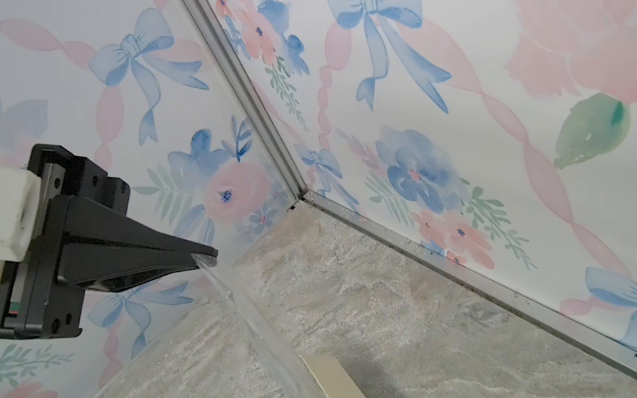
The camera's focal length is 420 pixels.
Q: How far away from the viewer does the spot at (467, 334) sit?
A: 53.8cm
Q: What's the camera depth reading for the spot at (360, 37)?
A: 50.4cm
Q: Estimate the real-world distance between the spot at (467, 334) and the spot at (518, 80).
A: 31.8cm
